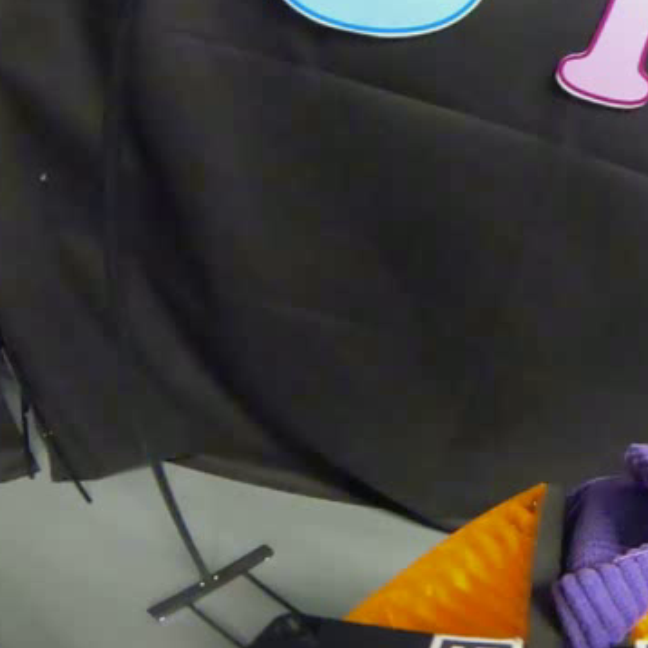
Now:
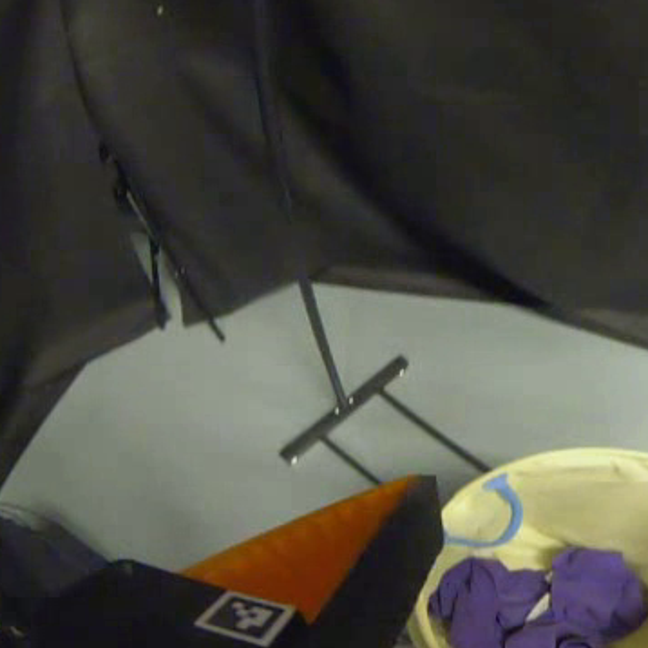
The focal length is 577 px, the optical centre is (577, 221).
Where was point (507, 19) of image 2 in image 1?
[362, 246]
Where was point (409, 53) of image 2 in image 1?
[268, 268]
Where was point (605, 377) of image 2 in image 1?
hidden
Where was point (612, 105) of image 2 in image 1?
[462, 338]
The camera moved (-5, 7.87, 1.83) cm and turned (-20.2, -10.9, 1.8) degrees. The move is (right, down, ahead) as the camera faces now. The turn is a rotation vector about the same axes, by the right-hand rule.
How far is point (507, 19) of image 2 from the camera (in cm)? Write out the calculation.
Match in image 1: (362, 246)
Lens distortion: too large to triangulate
Depth ≈ 65.7 cm
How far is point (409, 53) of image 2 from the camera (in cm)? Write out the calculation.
Match in image 1: (268, 268)
Lens distortion: too large to triangulate
Depth ≈ 69.8 cm
